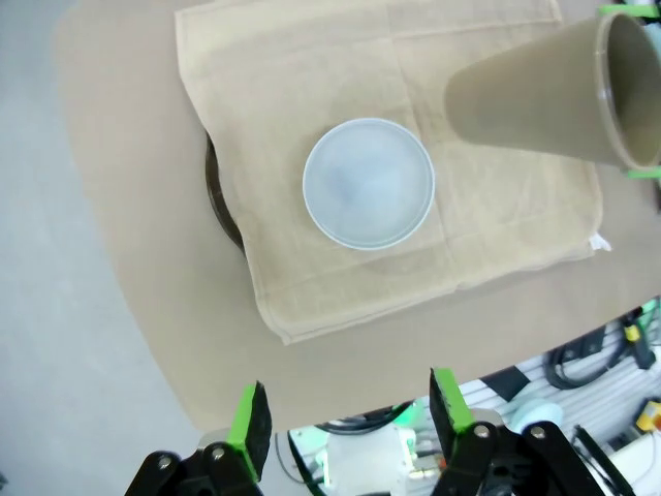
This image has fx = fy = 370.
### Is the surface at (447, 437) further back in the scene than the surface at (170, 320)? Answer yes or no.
No.

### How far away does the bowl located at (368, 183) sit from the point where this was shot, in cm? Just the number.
34.4

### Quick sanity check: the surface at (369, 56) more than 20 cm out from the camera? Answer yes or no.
Yes.

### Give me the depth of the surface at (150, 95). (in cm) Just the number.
31.6

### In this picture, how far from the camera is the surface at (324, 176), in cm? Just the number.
34.0

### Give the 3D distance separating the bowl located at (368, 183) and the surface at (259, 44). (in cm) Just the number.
16.9

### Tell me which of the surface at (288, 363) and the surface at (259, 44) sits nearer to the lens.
surface at (259, 44)

